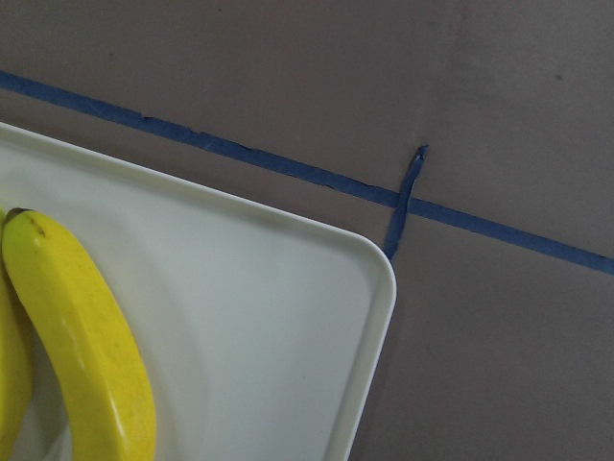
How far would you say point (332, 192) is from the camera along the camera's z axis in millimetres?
276

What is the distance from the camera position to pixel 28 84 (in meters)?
0.263

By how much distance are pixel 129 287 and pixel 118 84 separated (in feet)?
0.400

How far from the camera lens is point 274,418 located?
0.859 feet

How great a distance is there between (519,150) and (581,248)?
7.6 cm

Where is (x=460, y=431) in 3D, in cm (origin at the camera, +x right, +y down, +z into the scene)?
(9.5, 12.3, 27.5)

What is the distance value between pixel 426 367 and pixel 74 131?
0.838 feet

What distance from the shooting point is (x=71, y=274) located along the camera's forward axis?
227 mm

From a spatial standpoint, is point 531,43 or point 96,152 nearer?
point 96,152

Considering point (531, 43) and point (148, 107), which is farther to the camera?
point (531, 43)

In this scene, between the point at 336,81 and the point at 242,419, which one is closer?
the point at 242,419

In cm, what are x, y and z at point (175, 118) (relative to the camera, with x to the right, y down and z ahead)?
(-8.0, -6.9, 27.0)

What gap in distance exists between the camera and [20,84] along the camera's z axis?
26.2cm

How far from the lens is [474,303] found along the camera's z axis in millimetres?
281

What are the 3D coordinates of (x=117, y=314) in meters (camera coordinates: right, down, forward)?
(-0.101, 0.043, 0.238)

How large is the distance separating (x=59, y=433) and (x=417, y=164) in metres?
0.264

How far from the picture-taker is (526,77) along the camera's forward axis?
293 mm

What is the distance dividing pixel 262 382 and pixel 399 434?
3.53 inches

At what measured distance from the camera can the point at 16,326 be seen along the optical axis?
0.754 feet

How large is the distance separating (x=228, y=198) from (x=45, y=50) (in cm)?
14.2

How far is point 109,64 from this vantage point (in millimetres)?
268
